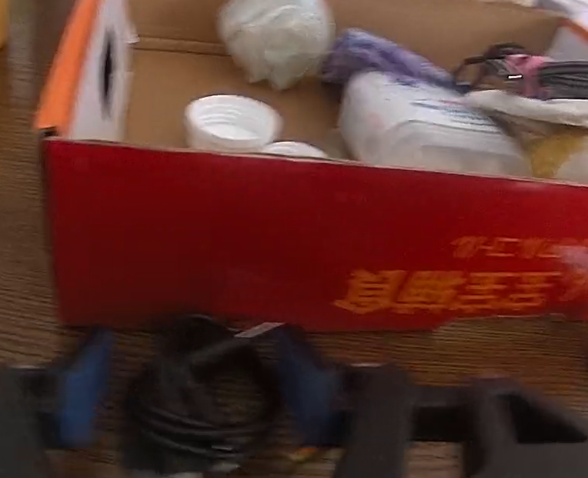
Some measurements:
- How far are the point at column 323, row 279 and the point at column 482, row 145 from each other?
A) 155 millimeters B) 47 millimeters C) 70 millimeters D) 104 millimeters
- D
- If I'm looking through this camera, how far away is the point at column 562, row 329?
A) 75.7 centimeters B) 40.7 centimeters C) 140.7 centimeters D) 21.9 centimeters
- D
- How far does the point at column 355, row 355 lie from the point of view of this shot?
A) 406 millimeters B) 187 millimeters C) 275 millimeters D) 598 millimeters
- B
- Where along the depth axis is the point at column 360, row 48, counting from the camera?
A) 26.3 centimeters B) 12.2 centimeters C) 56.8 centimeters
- A
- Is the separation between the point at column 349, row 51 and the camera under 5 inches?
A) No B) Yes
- A
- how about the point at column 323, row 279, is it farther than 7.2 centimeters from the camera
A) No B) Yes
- B
